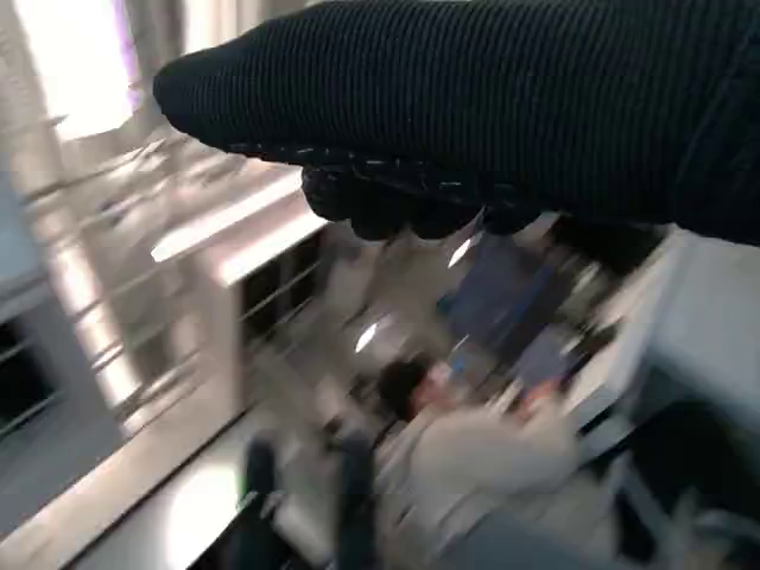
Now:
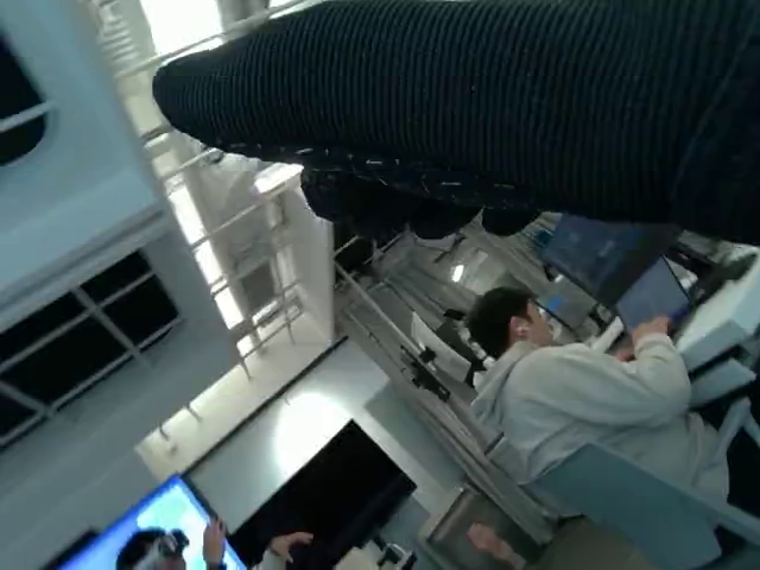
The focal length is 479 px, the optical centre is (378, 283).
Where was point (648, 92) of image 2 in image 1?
on the gripper
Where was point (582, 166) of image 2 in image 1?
on the gripper
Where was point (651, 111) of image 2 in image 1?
on the gripper
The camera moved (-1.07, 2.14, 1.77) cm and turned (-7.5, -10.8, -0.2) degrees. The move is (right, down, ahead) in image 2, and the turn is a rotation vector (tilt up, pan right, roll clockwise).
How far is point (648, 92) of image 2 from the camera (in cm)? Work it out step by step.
In image 1: it moves with the camera, so can't triangulate
Estimated depth: about 5.5 cm
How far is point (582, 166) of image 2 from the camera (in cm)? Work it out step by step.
In image 1: it moves with the camera, so can't triangulate
Estimated depth: about 6.2 cm
